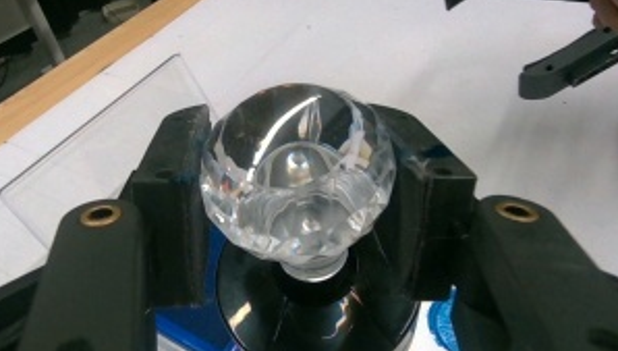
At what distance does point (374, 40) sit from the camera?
457 millimetres

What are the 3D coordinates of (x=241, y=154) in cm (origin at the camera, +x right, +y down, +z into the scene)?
(-1.4, -0.4, 9.4)

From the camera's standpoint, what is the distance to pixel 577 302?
0.204 ft

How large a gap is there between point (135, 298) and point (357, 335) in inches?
2.47

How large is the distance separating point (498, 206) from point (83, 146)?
21.9 centimetres

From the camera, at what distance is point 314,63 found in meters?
0.435

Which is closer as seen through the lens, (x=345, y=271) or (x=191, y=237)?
(x=191, y=237)

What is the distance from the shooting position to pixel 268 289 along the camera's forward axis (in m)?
0.112

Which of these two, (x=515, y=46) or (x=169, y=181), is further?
(x=515, y=46)

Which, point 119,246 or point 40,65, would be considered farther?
point 40,65

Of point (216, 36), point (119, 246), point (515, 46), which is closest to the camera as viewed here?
point (119, 246)

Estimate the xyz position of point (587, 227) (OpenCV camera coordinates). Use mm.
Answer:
(166, 31, 287)

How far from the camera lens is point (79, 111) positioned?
40.1cm

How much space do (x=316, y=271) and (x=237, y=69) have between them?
0.362 m

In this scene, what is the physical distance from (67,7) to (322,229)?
7.571 ft

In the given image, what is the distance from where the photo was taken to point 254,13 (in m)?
0.519

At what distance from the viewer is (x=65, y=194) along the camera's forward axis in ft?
0.759

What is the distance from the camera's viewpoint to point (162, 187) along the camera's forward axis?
78 mm

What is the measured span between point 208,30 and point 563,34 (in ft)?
1.166

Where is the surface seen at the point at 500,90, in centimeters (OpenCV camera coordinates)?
(15.7, -7.0, 38.7)

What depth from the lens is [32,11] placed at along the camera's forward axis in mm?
1518

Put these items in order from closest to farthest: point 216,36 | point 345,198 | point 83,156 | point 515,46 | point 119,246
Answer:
point 119,246, point 345,198, point 83,156, point 515,46, point 216,36

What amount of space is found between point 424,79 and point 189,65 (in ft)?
0.745
